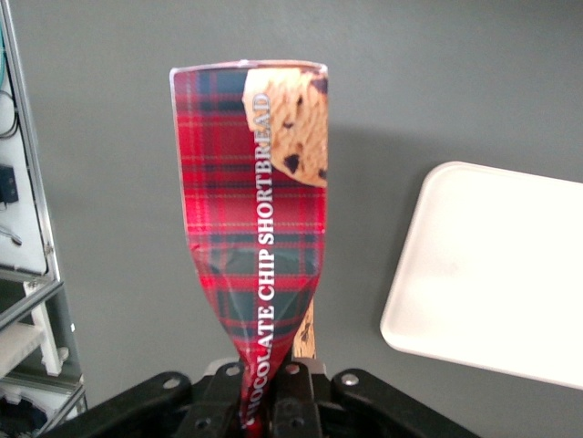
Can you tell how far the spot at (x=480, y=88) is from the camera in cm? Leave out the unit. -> 35.6
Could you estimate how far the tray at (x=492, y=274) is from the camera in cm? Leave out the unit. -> 42.4
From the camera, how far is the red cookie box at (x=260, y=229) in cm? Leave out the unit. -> 10.1
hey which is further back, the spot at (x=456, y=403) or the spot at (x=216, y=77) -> spot at (x=456, y=403)
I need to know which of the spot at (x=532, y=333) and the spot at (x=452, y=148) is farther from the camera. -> spot at (x=532, y=333)
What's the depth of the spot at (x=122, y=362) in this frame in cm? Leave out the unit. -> 56.6
